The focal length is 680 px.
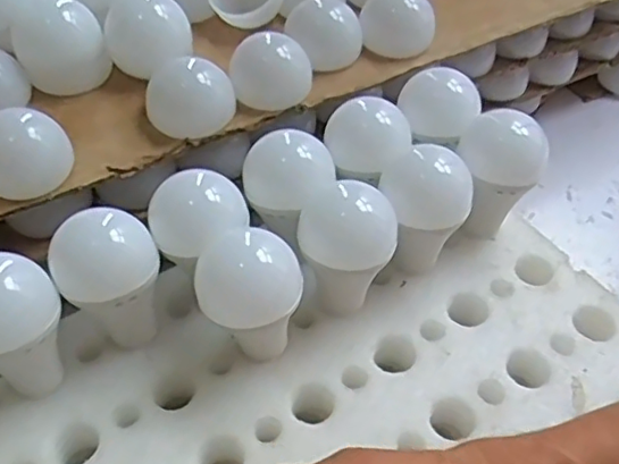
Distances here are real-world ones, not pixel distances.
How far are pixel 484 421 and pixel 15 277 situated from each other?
1.016ft

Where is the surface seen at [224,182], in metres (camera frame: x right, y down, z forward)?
(-0.058, -0.033, 0.471)

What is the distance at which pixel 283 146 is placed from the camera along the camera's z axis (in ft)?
1.622

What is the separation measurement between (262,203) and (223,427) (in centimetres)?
15.5

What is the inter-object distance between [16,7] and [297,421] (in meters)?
0.363

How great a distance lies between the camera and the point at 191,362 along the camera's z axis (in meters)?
0.468

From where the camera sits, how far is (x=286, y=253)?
0.433 m

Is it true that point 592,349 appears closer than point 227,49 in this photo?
Yes

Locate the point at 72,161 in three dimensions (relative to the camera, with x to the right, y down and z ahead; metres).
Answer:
(-0.170, -0.049, 0.500)

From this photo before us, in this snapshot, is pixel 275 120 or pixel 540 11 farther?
pixel 540 11

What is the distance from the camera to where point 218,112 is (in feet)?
1.720

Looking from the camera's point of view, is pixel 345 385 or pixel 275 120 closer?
pixel 345 385

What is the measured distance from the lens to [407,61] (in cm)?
59.4

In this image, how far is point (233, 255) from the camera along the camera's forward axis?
0.422m

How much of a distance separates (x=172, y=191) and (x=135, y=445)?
0.168 metres

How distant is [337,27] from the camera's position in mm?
580

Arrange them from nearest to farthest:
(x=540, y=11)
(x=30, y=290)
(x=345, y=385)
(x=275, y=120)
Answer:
(x=30, y=290), (x=345, y=385), (x=275, y=120), (x=540, y=11)

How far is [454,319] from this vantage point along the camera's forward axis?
1.627 feet

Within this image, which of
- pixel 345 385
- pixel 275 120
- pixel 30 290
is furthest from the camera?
pixel 275 120

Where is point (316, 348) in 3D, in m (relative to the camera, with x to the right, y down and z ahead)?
(0.005, 0.083, 0.477)

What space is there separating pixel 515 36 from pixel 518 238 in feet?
0.700

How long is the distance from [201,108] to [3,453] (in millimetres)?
273

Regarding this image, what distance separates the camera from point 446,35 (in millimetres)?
618
